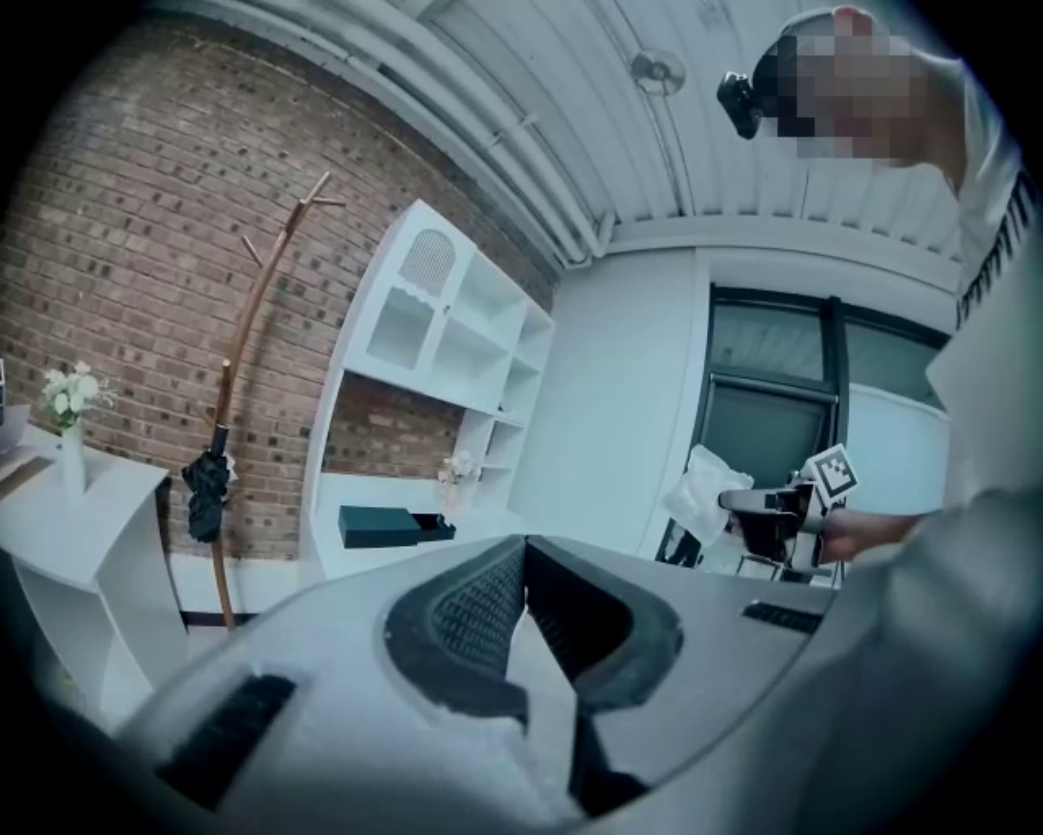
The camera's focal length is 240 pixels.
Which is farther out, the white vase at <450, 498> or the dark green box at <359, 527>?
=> The white vase.
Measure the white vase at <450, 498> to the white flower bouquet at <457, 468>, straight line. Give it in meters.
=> 0.178 meters.
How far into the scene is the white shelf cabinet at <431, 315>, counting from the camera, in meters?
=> 0.832 meters.
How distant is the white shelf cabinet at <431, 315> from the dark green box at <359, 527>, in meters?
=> 0.744 meters.
